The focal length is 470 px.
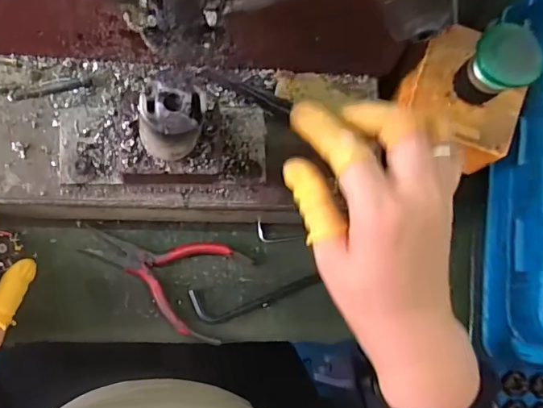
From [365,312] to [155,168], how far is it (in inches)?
5.71

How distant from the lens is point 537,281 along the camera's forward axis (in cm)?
34.6

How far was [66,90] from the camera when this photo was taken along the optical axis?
301 mm

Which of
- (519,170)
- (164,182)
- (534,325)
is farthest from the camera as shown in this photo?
(519,170)

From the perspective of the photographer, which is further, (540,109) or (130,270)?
(540,109)

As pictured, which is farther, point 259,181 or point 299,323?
point 299,323

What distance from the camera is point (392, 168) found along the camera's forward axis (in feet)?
0.883

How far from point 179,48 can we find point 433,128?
0.150 metres

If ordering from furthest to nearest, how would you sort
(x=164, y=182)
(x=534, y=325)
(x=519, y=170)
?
(x=519, y=170) > (x=534, y=325) > (x=164, y=182)

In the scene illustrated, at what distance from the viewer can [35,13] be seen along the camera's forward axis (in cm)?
28.2

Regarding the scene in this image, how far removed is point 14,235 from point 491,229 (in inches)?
13.23

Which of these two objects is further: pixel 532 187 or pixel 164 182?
pixel 532 187

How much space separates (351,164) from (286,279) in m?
0.122

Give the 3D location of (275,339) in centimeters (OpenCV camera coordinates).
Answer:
(0.2, 9.9, 34.5)

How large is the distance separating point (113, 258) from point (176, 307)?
5.9 centimetres

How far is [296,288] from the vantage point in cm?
35.1

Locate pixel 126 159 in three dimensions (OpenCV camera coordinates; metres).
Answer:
(-0.085, -0.026, 0.270)

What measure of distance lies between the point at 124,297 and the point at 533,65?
0.288 metres

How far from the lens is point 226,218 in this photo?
335mm

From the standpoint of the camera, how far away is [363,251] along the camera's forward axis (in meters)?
0.265

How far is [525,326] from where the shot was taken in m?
0.341

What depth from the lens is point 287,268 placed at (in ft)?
1.169

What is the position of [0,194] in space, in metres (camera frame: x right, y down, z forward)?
(-0.171, -0.007, 0.274)
